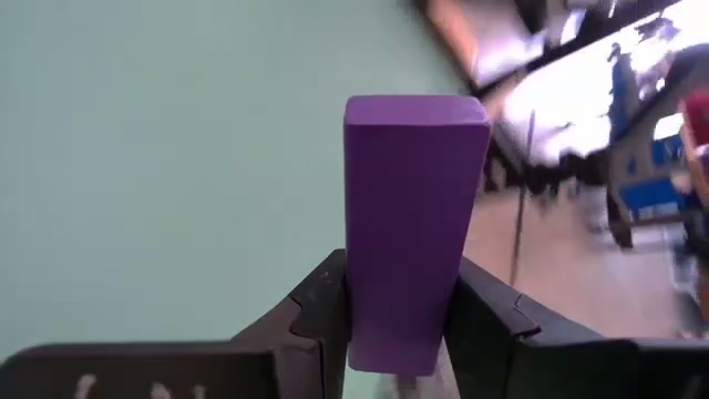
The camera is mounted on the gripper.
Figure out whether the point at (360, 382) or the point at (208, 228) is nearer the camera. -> The point at (208, 228) is in front.
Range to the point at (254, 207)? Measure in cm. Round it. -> It's 32cm away.
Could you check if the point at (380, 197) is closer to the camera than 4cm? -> No
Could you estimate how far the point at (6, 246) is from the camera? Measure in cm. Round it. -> Somewhere near 21cm.
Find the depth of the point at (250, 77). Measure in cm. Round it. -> I'd say 35cm.
